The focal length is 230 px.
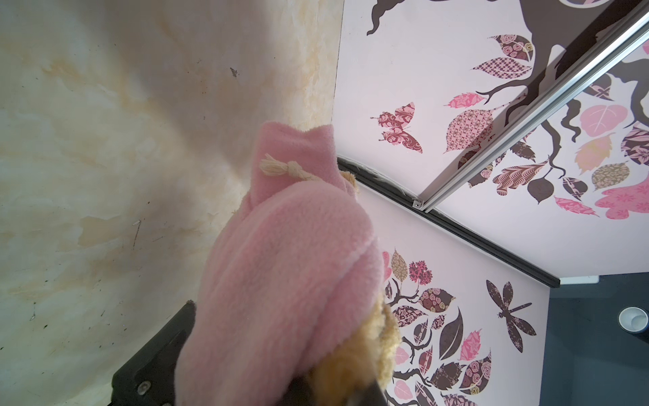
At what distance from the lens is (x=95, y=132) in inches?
6.43

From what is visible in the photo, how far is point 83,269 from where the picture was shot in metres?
0.200

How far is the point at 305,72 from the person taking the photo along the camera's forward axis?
1.349ft

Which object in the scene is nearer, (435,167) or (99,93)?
(99,93)

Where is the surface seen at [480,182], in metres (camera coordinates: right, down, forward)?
(0.450, -0.028, 0.670)

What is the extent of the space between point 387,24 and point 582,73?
33.9cm

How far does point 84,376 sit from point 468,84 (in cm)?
75.2

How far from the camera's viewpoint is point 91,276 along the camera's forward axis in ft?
0.691

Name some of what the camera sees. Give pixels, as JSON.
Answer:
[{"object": "shirt", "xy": [281, 263]}]

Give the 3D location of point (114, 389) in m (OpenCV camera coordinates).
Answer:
(-0.149, 0.127, 0.158)

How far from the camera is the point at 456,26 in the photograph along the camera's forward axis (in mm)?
424

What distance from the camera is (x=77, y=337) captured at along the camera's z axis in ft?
0.742

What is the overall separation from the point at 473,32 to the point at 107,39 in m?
0.528

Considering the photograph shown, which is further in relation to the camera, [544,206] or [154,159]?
[544,206]

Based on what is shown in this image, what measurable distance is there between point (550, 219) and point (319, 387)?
2.824 ft

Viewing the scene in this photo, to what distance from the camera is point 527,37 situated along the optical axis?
386 mm

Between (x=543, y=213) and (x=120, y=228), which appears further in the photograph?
(x=543, y=213)

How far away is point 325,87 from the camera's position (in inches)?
21.02
